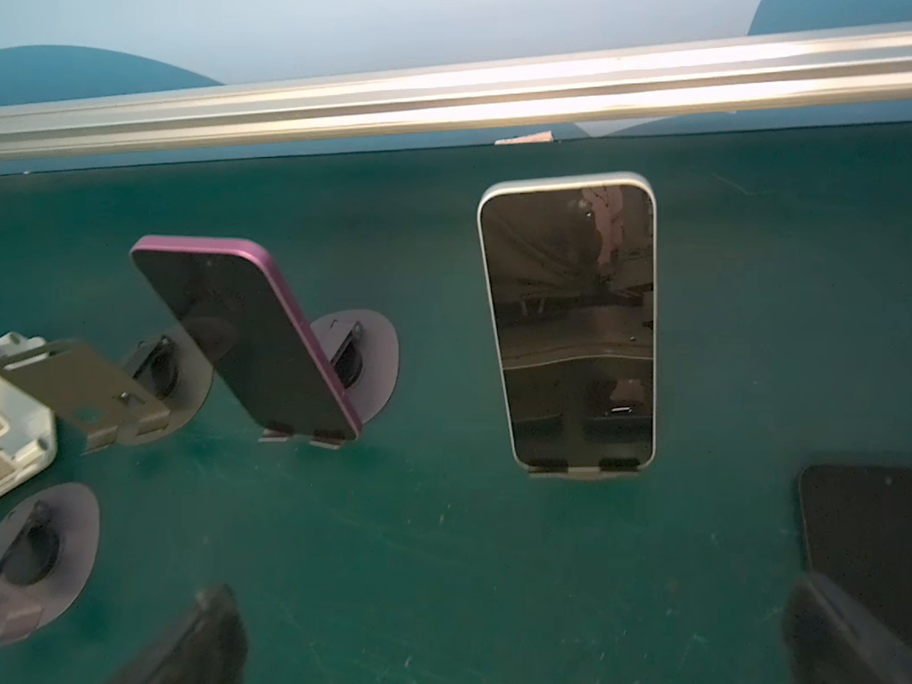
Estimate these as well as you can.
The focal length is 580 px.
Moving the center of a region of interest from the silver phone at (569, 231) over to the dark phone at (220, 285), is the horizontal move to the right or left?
left
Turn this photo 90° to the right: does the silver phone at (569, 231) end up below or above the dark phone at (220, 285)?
below
